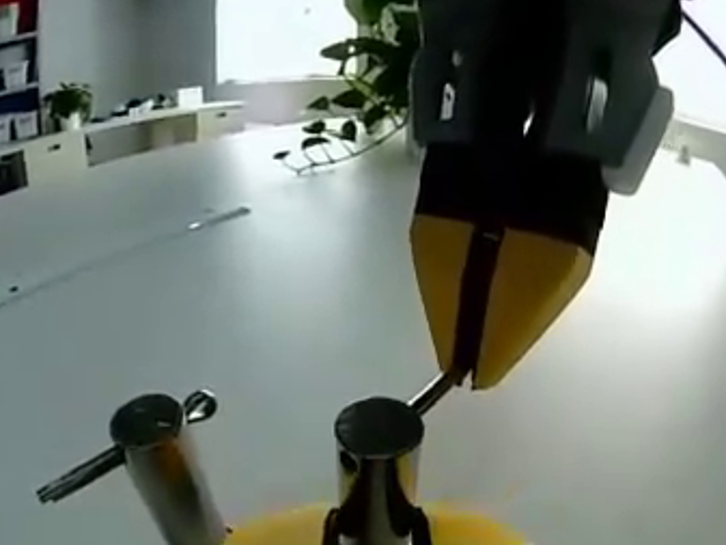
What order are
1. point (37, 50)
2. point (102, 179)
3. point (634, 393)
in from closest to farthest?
point (634, 393), point (102, 179), point (37, 50)

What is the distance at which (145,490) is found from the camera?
0.308 ft

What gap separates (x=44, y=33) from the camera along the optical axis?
11.856 ft

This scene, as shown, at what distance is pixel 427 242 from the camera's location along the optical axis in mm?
127

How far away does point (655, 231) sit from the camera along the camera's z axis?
46.3 centimetres

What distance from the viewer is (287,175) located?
24.65 inches

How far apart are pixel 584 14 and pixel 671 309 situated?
0.269 meters

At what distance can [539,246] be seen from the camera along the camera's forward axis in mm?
107

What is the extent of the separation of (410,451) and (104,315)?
255mm

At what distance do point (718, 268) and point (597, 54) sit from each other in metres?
0.410

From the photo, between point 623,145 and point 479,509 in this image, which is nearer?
point 623,145

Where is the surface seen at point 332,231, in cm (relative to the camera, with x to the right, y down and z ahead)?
(-2.7, -3.7, 41.0)

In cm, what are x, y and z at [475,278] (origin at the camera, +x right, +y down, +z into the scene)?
(3.0, 0.2, 12.1)

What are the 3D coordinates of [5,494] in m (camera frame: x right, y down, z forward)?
(-0.152, 0.089, 0.131)

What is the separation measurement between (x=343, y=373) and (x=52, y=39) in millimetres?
5570

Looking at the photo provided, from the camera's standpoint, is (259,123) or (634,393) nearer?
(634,393)

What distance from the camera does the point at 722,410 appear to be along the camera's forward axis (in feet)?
0.595

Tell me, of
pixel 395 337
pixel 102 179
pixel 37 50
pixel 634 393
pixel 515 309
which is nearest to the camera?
pixel 515 309

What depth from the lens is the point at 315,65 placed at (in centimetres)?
324.5

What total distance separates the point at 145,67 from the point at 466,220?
19.238 ft

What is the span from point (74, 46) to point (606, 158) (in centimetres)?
567.5

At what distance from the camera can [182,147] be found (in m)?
0.961
